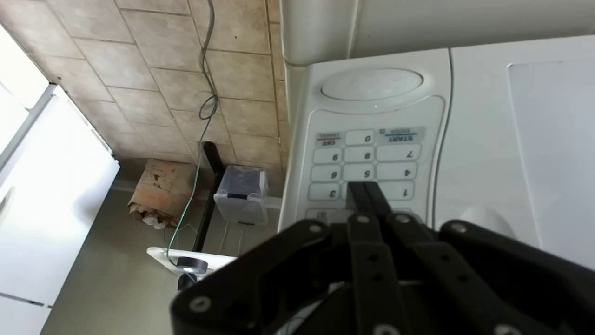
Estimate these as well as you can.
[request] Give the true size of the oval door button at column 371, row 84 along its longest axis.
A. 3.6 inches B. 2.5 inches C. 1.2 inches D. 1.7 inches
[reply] B
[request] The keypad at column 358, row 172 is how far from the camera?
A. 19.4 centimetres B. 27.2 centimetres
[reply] A
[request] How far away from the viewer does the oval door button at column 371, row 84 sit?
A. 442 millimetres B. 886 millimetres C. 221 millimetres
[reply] C
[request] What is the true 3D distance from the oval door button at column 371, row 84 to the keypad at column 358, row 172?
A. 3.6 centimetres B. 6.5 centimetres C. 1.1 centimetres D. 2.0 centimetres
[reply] B
